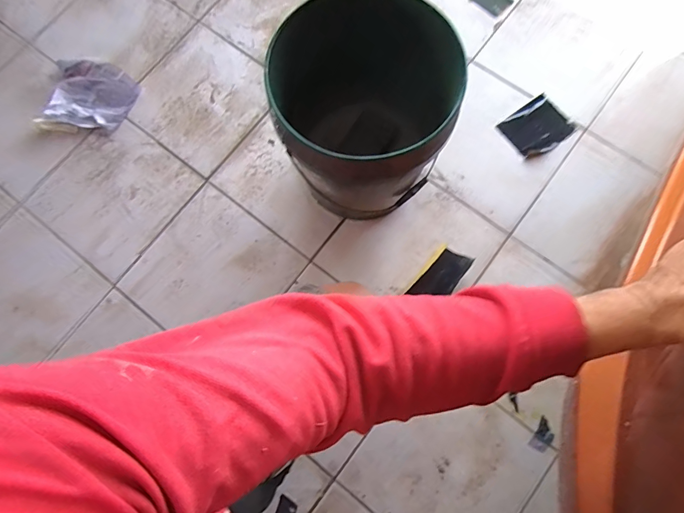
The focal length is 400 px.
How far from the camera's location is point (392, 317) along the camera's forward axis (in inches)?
12.40

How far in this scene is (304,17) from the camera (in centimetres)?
60.0

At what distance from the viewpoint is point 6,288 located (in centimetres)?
87.0

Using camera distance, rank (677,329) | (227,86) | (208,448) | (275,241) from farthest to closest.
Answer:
(227,86) → (275,241) → (677,329) → (208,448)

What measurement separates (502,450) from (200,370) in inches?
28.59

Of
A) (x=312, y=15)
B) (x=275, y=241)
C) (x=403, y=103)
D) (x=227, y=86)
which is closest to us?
(x=312, y=15)

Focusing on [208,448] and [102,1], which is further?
[102,1]

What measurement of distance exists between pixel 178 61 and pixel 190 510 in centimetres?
104.0

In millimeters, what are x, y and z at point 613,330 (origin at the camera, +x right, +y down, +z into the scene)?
(188, 52, 281)

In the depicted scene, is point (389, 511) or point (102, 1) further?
point (102, 1)

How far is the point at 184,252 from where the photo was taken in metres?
0.872

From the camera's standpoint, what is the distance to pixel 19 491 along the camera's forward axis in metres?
0.138

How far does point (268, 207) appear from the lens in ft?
2.911

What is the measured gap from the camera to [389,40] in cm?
65.0

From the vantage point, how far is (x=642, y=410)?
37.1 cm

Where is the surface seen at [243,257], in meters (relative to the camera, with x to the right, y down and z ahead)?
(-0.213, 0.003, 0.860)

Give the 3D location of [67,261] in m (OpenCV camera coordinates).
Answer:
(-0.608, 0.012, 0.881)

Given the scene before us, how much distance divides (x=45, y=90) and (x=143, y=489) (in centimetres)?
115.7

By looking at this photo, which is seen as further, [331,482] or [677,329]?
[331,482]

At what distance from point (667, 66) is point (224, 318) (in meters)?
1.129

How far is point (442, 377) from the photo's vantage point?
0.305 m

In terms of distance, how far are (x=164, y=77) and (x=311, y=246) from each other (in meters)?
0.553

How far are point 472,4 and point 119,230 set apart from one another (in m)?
0.983
